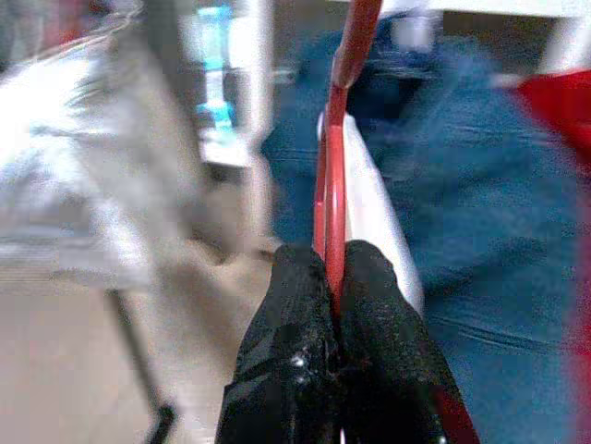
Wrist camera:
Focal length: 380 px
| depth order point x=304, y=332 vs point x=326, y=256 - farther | Point x=326, y=256 |
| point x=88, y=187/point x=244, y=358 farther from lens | Point x=88, y=187 |
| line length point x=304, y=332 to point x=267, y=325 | 7mm |
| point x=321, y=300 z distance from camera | 70mm |
